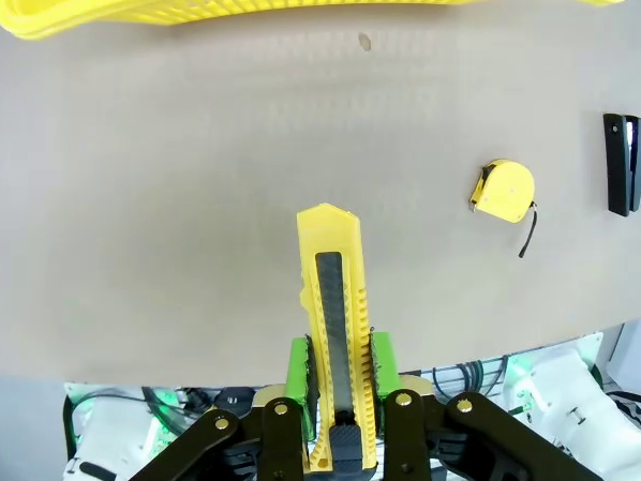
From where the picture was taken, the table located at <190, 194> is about 36 cm away.
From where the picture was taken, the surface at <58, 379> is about 43 cm away.
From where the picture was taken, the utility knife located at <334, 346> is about 13 cm away.
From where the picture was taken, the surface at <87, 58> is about 31 cm away.
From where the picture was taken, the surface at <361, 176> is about 37 cm away.
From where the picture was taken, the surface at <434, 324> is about 43 cm away.
